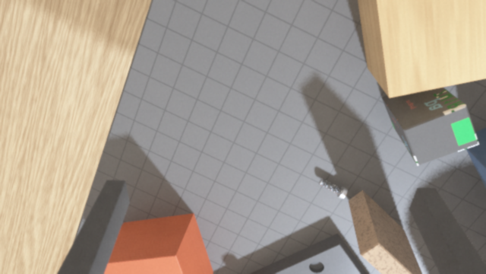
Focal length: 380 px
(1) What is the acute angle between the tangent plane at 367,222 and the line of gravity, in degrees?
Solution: 0 degrees
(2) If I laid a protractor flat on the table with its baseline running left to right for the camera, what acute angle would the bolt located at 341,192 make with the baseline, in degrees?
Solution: 27 degrees
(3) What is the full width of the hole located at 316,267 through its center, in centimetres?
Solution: 1.3 centimeters
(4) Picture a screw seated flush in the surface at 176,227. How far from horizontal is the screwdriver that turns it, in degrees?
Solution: 0 degrees
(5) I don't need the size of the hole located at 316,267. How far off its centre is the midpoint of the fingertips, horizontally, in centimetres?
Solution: 16.5 centimeters
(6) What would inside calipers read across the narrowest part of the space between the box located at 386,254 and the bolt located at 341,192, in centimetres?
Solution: 0.8 centimeters
